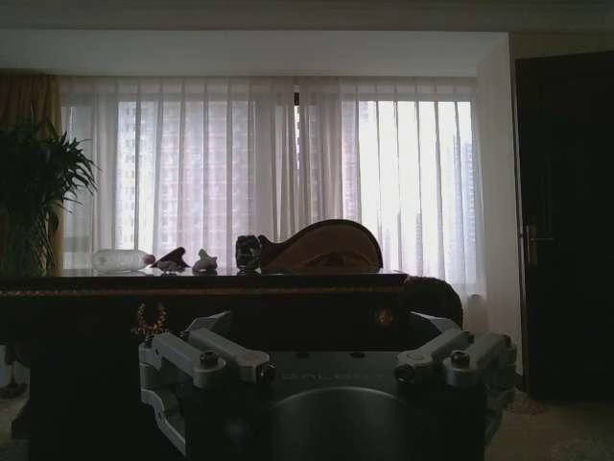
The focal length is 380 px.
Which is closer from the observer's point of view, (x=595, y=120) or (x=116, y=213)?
(x=595, y=120)

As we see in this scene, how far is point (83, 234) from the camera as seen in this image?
3.115 meters

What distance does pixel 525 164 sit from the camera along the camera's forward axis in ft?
7.167

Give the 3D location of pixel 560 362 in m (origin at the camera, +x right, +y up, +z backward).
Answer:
(1.477, -0.744, -2.119)

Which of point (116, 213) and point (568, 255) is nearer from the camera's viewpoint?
point (568, 255)

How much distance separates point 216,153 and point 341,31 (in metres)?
1.402

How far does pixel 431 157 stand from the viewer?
322.4cm

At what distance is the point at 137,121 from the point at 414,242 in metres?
2.557

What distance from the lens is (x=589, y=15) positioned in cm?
235.1

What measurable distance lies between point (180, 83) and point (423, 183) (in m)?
2.241

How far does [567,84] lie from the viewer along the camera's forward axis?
2180 millimetres

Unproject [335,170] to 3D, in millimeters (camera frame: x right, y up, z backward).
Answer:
(281, 530, -3206)

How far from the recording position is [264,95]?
3.199 m

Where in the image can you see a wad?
(203,262)

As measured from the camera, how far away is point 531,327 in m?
2.150

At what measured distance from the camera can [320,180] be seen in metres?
3.199

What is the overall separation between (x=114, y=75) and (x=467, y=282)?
338.7cm
